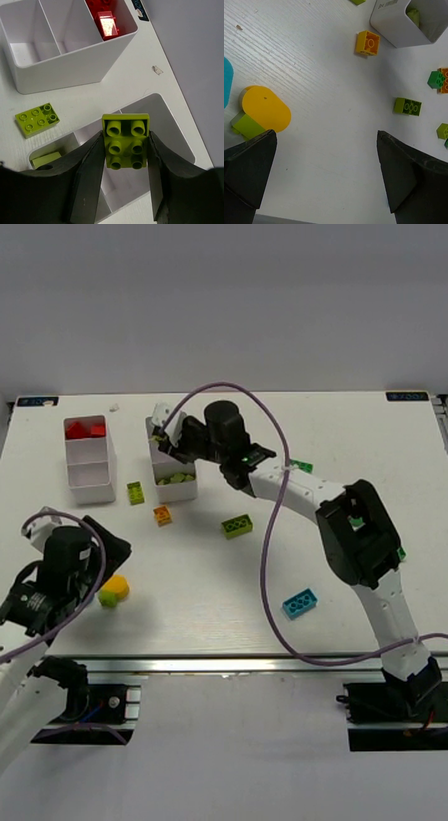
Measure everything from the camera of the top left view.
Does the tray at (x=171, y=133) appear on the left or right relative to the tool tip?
Easy: right.
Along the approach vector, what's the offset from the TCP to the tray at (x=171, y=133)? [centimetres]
The tray at (x=171, y=133) is 4.0cm ahead.
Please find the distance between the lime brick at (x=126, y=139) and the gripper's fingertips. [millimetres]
The gap is 16mm.
